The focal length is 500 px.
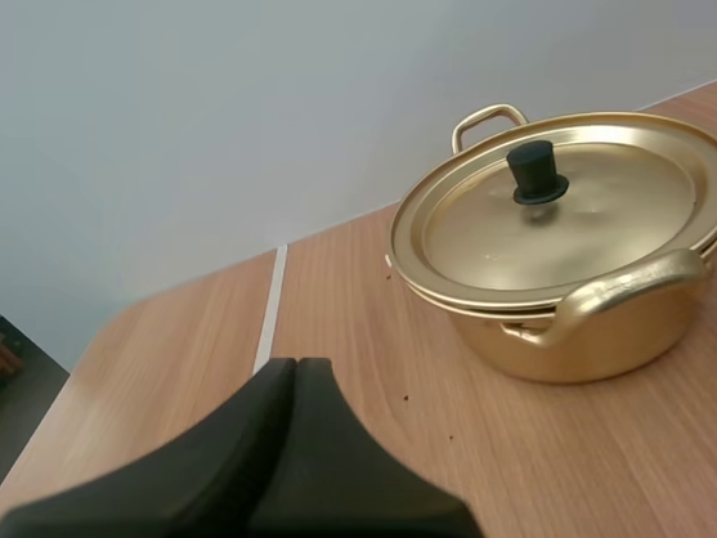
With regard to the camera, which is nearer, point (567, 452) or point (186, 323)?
point (567, 452)

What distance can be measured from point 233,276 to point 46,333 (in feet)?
0.844

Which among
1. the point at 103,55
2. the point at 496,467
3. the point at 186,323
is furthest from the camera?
the point at 186,323

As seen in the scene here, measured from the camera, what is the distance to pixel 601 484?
0.693 ft

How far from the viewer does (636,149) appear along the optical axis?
27.0 centimetres

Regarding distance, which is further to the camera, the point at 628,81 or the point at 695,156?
the point at 628,81

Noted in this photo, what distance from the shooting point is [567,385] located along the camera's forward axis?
10.07 inches

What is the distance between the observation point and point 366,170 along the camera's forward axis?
1.533ft

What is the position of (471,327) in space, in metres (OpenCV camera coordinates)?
(0.054, 0.028, 0.241)

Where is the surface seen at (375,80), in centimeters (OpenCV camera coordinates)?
(1.4, -15.9, 41.7)

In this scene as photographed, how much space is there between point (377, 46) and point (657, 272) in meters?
0.307

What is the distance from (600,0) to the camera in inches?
15.19

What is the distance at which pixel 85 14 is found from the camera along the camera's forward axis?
378mm

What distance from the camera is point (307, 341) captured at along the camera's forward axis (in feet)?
1.214

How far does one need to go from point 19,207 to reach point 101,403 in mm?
217

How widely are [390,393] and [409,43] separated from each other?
0.277 metres

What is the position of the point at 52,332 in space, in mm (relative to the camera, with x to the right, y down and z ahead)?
(-356, 74, 576)

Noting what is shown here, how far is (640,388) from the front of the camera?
0.239m

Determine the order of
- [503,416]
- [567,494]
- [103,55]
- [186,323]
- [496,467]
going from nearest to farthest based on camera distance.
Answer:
[567,494] → [496,467] → [503,416] → [103,55] → [186,323]

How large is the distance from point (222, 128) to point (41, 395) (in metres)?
1.818

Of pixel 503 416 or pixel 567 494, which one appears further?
pixel 503 416

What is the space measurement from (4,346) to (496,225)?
2.338 metres

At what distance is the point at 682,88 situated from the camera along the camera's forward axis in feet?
1.409
